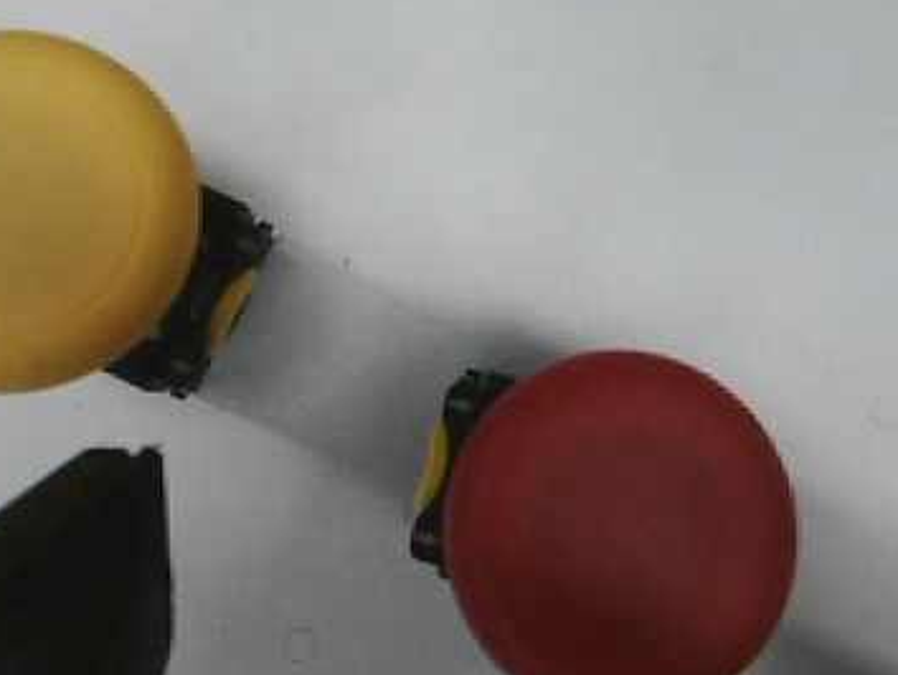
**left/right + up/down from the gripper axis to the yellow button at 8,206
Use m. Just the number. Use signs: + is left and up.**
[0.054, 0.029]

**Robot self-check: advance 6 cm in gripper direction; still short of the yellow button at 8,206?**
no

